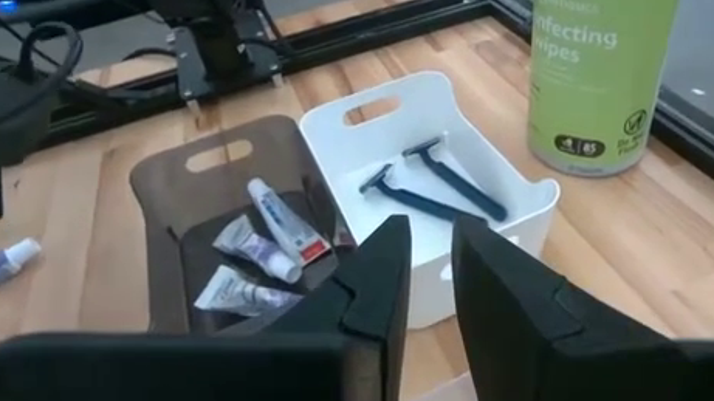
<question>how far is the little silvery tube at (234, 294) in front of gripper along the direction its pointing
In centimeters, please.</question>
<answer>20.8</answer>
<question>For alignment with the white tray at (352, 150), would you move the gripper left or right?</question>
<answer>left</answer>
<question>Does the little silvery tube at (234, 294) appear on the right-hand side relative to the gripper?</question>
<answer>no</answer>
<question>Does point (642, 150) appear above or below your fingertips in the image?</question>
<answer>above</answer>
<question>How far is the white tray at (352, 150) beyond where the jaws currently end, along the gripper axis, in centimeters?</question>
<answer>33.9</answer>
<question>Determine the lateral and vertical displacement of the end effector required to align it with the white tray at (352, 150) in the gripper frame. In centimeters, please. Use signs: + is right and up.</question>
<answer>-4.7, -11.0</answer>
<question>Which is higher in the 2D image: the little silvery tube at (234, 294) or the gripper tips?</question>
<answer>the gripper tips</answer>
